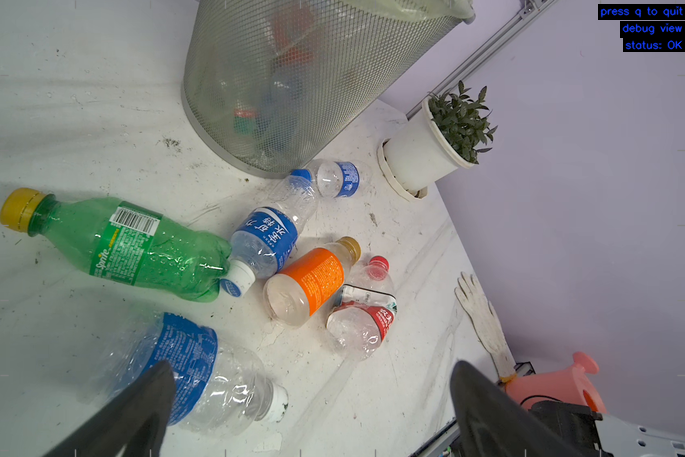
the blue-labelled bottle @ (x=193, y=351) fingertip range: 14.9 centimetres.
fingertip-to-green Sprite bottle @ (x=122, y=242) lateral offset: 14.4 centimetres left.
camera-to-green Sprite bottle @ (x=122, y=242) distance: 20.9 centimetres.
